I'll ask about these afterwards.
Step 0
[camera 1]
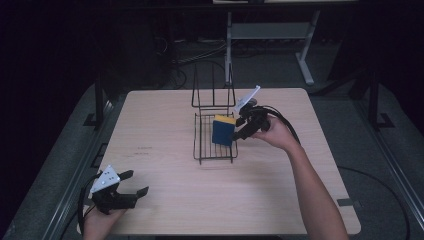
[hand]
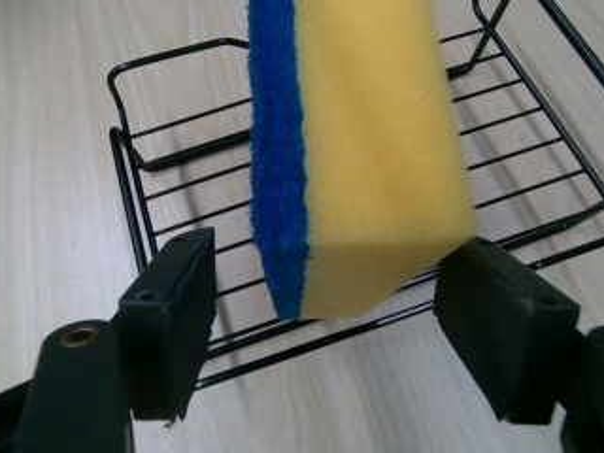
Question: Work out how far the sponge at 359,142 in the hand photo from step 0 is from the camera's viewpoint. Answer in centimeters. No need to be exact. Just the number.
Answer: 7

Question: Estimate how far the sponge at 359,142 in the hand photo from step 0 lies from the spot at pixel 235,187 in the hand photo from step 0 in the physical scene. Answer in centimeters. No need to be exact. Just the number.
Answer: 16

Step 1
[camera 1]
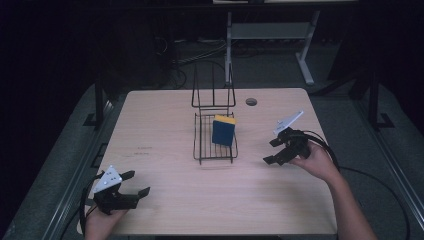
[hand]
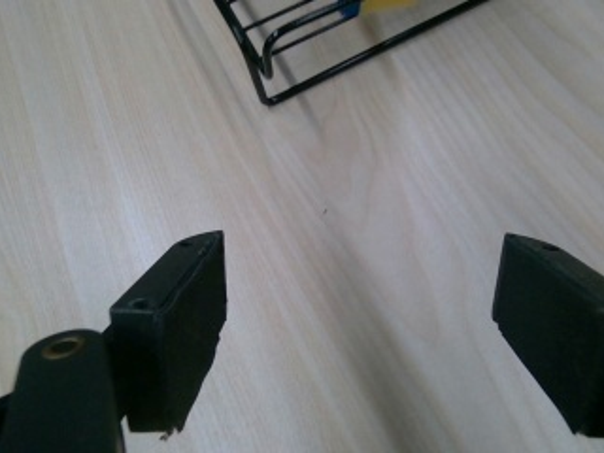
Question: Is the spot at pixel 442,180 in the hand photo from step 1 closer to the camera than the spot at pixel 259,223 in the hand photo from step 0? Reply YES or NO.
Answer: NO

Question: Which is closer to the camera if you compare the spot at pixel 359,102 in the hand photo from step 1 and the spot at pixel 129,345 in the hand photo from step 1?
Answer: spot at pixel 129,345 in the hand photo from step 1

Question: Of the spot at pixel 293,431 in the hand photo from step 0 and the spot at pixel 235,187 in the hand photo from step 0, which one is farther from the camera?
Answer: spot at pixel 235,187 in the hand photo from step 0

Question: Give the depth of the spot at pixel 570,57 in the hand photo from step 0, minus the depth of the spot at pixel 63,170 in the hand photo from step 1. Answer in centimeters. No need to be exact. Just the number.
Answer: 4

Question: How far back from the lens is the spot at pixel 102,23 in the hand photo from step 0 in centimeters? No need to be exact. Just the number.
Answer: 27

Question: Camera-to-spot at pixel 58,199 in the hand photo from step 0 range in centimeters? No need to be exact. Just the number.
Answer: 22

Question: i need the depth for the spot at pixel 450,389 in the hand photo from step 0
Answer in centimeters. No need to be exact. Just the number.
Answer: 19

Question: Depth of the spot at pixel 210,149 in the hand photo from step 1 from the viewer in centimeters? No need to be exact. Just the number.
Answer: 20

